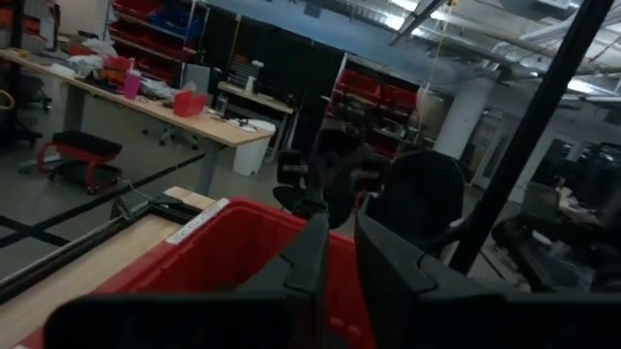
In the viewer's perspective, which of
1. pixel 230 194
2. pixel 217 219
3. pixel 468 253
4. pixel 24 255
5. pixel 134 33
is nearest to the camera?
pixel 217 219

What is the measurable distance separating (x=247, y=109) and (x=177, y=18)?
1.487 meters

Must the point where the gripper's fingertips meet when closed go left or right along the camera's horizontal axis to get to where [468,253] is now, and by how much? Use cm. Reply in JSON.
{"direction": "right", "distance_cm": 33.5}

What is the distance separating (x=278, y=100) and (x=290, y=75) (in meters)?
0.380

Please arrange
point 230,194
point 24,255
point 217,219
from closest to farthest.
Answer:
1. point 217,219
2. point 24,255
3. point 230,194

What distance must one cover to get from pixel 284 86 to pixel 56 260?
4047 millimetres

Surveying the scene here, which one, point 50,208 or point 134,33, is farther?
point 134,33

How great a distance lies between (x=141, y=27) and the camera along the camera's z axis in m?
4.111

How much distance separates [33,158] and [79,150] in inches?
23.87

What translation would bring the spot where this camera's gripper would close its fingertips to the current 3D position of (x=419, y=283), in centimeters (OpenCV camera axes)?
(1.1, 0.2, -4.8)

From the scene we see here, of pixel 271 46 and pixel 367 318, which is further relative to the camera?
pixel 271 46

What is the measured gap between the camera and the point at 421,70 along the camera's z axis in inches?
180.12

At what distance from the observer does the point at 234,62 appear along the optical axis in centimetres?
429.9

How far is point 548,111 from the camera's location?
58.0 cm

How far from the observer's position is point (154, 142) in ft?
11.456

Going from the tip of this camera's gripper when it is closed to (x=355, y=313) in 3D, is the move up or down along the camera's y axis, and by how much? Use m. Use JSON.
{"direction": "down", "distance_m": 0.214}

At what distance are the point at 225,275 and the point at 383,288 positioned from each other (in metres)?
0.448

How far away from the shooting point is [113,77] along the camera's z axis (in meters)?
2.021

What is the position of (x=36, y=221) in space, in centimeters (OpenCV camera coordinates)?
(-157.1, 25.2, 176.7)

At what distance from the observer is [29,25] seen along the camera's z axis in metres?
2.175

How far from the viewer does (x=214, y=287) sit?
45.3 centimetres

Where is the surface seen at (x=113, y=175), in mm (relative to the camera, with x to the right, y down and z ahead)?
(-1483, -10, 2317)

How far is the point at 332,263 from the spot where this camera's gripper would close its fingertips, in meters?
0.437

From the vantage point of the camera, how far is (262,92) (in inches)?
170.82

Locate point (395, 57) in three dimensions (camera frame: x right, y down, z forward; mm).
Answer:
(1203, -1740, 4549)

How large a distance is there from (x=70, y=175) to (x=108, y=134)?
126.2 cm

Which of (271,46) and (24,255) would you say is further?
(271,46)
